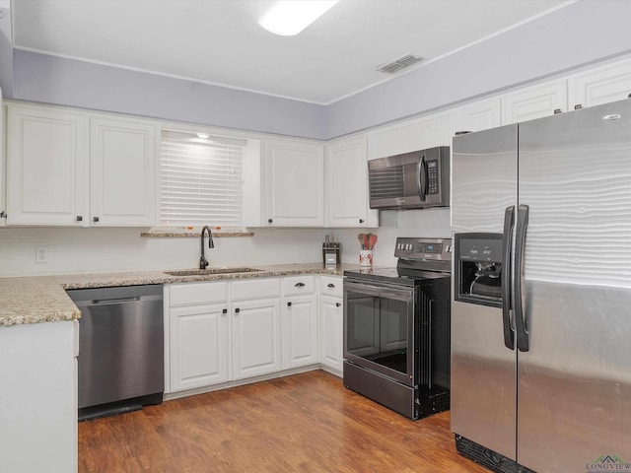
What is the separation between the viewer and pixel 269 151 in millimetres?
4023

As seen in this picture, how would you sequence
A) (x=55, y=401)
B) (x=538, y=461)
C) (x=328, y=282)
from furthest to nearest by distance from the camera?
(x=328, y=282), (x=538, y=461), (x=55, y=401)

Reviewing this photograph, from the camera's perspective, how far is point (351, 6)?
8.13 feet

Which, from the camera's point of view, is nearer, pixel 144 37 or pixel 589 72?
pixel 589 72

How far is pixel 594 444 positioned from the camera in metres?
1.87

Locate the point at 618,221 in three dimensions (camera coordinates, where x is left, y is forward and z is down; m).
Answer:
(-1.16, 1.79, -0.06)

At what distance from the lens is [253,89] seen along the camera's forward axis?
12.7 ft

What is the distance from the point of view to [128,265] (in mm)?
3648

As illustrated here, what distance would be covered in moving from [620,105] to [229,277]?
2592 mm

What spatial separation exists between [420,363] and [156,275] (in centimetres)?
193

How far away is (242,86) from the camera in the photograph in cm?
380

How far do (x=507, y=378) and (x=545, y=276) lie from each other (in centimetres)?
54

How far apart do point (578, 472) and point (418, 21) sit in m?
2.37

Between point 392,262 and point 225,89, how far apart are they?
78.6 inches

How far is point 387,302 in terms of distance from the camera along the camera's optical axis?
309cm

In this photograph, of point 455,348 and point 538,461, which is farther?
point 455,348

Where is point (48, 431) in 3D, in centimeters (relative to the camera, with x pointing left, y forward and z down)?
(98, 171, 71)

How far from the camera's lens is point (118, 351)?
303 centimetres

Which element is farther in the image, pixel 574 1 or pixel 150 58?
pixel 150 58

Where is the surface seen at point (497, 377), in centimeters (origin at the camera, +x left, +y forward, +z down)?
(-87, 224, 68)

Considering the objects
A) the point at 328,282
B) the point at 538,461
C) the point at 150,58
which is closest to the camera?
the point at 538,461

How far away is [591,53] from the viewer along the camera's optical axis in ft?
7.73

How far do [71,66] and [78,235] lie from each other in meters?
1.19
